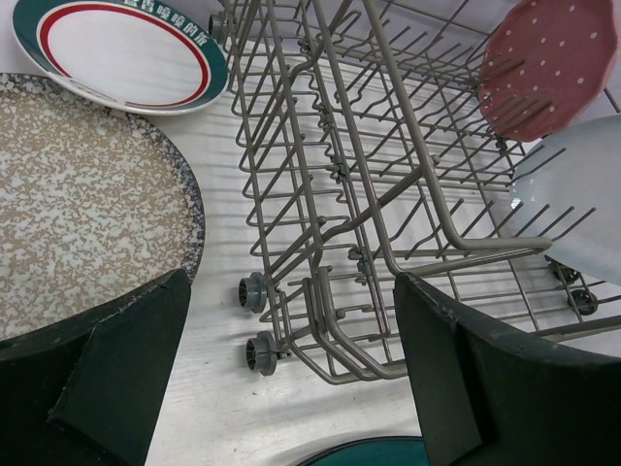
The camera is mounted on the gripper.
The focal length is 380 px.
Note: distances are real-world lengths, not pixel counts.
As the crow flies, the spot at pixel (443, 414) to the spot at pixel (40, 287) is 29.5 centimetres.
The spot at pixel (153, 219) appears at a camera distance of 33.5 centimetres.
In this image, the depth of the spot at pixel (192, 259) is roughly 32.3 centimetres.
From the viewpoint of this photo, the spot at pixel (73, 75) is 35.7 centimetres away.
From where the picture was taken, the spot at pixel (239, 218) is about 37.8 centimetres away.
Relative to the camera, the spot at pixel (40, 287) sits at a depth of 27.9 centimetres.
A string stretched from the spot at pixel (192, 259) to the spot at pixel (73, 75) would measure 21.5 centimetres.
